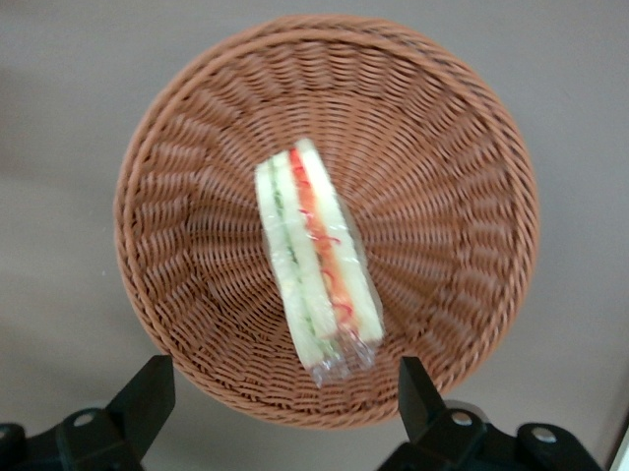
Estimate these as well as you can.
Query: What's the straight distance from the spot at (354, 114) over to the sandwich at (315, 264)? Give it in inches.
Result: It comes to 5.0 inches.
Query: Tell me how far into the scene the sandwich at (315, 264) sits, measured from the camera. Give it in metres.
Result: Roughly 0.220 metres from the viewpoint.
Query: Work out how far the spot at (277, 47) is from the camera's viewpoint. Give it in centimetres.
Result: Close to 24.3 centimetres.
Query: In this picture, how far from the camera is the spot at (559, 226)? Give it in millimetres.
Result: Somewhere near 312 millimetres.
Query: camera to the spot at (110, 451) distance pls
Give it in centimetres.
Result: 8.5 centimetres.
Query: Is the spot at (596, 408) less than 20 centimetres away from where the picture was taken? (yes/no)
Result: No.
